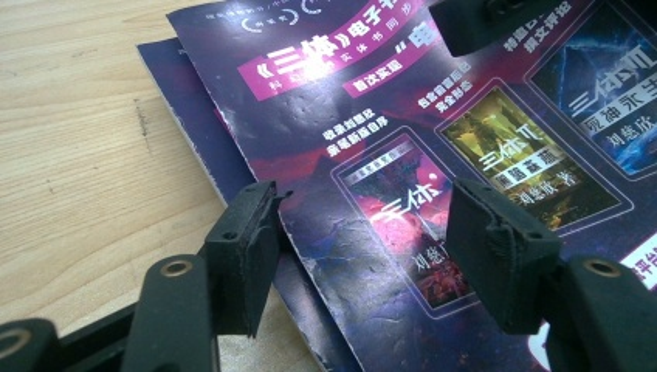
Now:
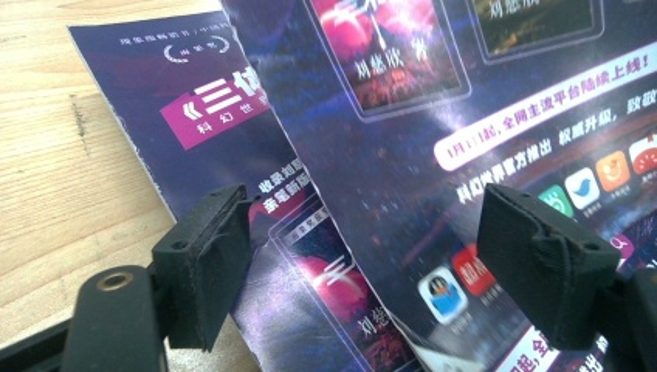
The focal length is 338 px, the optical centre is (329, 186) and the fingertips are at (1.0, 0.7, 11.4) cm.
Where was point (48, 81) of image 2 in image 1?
[116, 88]
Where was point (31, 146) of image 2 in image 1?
[104, 145]
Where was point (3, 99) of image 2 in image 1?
[81, 105]
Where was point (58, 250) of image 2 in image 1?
[127, 237]
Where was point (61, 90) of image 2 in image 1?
[126, 95]
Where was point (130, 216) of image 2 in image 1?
[188, 207]
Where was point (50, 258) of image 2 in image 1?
[121, 243]
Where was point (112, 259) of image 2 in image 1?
[173, 246]
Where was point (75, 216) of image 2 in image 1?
[140, 207]
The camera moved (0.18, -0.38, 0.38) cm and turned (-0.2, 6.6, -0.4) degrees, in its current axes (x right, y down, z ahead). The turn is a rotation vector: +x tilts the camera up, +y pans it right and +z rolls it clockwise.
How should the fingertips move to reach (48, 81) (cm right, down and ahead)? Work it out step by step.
In image 1: (116, 88)
Lens distortion: small
Corrected for the turn = (116, 88) rotated by (0.2, -6.6, 0.4) degrees = (58, 76)
Parallax in x = 58 − 48 = 10 px
Pixels from centre = 58 − 329 = -271 px
Depth = (focal length × move right − pixels from centre × move ahead) ÷ parallax = (338 × 0.18 − (-271) × 0.38) ÷ 10 = (60.84 − (-102.98)) ÷ 10 = 163.82 ÷ 10 = 16.4 cm
Right of the camera ≈ -13.8 cm
Down from the camera ≈ -5.2 cm
Offset = (right, down, depth) − fingertips = (-13.8, -5.2, 16.4) − (1.0, 0.7, 11.4) = (-14.8, -5.9, 5.0) cm
Between the fingers? no
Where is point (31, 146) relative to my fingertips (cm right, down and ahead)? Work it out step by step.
In image 1: (104, 145)
Lens distortion: small
Corrected for the turn = (104, 145) rotated by (0.2, -6.6, 0.4) degrees = (43, 138)
Parallax in x = 43 − 31 = 12 px
Pixels from centre = 43 − 329 = -286 px
Depth = (focal length × move right − pixels from centre × move ahead) ÷ parallax = (338 × 0.18 − (-286) × 0.38) ÷ 12 = (60.84 − (-108.68)) ÷ 12 = 169.52 ÷ 12 = 14.1 cm
Right of the camera ≈ -12.6 cm
Down from the camera ≈ -1.7 cm
Offset = (right, down, depth) − fingertips = (-12.6, -1.7, 14.1) − (1.0, 0.7, 11.4) = (-13.6, -2.4, 2.7) cm
Between the fingers? no
